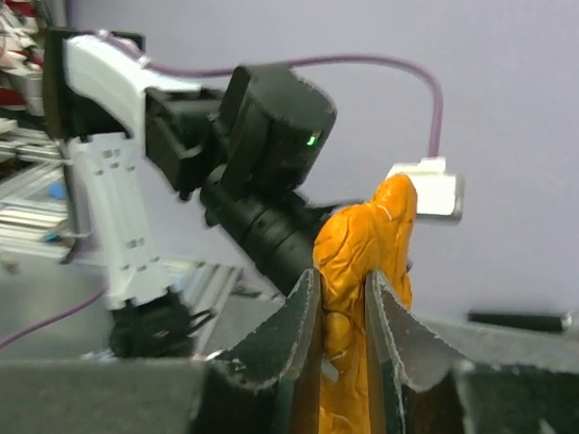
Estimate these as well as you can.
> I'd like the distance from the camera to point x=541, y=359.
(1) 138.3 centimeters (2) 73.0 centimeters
(2)
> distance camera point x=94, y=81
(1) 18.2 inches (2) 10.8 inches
(1)
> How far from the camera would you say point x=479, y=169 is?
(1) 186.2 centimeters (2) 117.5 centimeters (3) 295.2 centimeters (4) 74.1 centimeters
(4)
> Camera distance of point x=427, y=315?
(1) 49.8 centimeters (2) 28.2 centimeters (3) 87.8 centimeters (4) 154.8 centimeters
(3)
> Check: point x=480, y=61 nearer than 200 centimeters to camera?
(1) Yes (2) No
(1)
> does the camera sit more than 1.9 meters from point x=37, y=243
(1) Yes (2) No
(2)
